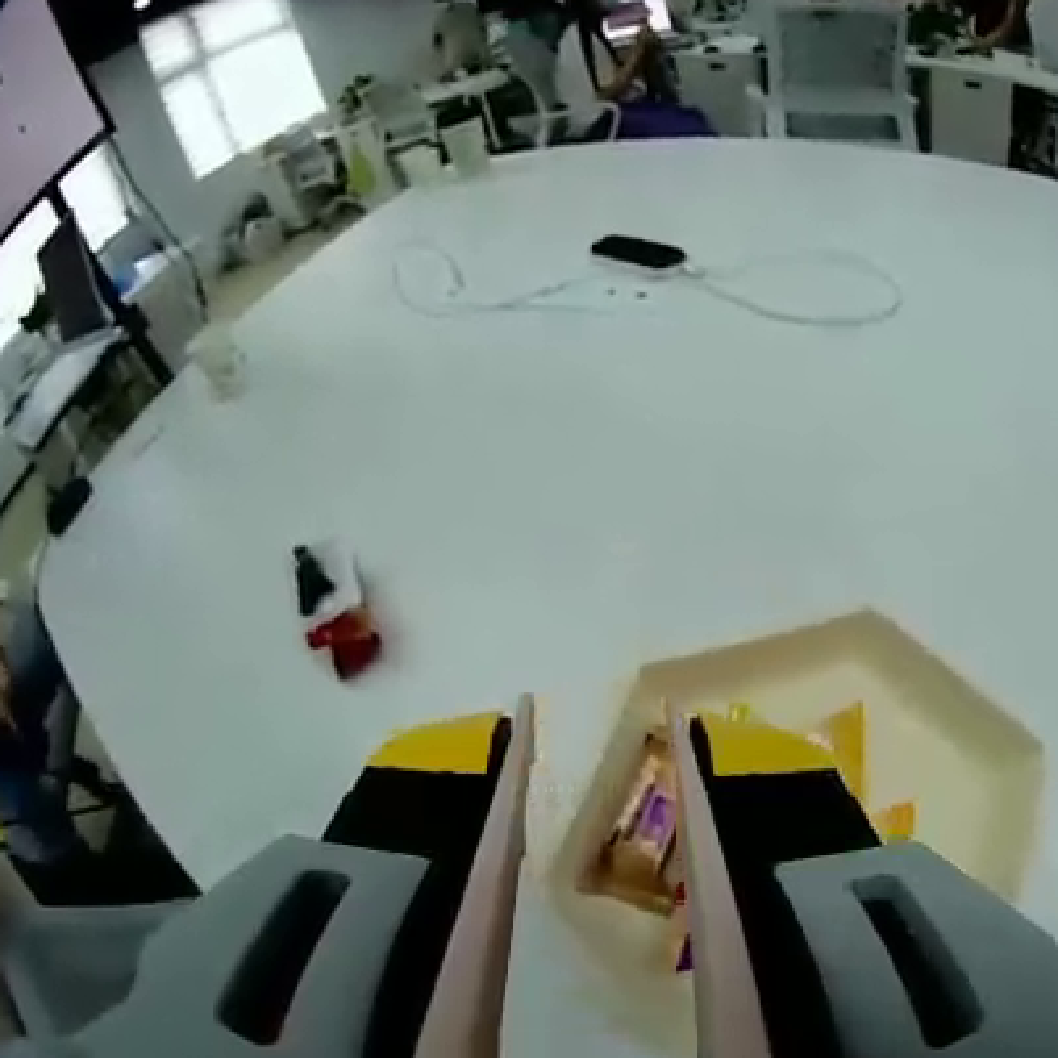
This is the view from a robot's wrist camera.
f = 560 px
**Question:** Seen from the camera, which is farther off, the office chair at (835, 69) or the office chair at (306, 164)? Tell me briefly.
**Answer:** Probably the office chair at (306, 164).

